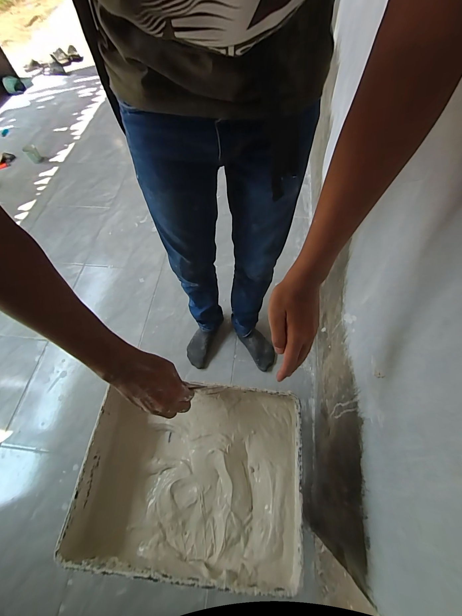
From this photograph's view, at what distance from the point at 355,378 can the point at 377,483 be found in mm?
197

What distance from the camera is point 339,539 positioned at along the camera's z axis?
567 mm

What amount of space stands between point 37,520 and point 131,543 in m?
0.64

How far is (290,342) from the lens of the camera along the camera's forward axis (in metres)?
0.35

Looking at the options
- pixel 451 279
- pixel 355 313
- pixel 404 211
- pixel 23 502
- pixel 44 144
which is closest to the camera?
pixel 451 279

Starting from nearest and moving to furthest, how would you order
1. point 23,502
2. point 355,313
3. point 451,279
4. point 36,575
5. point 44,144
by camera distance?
1. point 451,279
2. point 355,313
3. point 36,575
4. point 23,502
5. point 44,144

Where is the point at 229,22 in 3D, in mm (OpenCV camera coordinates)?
(-1, -243, 222)

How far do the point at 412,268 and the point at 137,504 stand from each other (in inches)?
22.76

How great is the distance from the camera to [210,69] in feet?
1.09

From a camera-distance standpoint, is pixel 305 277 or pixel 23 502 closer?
pixel 305 277

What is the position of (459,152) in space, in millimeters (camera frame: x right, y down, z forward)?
(271, -185, 310)

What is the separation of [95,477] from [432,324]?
56.8 cm

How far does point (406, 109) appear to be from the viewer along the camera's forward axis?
22.5 cm

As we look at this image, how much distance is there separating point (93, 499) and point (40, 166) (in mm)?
1922

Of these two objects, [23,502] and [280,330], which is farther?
[23,502]

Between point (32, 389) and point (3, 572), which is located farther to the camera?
point (32, 389)

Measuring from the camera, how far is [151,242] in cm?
131.6

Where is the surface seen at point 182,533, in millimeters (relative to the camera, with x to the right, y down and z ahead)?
(-77, 361, 418)

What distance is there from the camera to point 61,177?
1564 mm

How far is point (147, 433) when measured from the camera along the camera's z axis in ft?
1.61

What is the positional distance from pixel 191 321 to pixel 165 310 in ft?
0.43

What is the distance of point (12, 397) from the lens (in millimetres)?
976

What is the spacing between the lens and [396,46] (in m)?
0.21
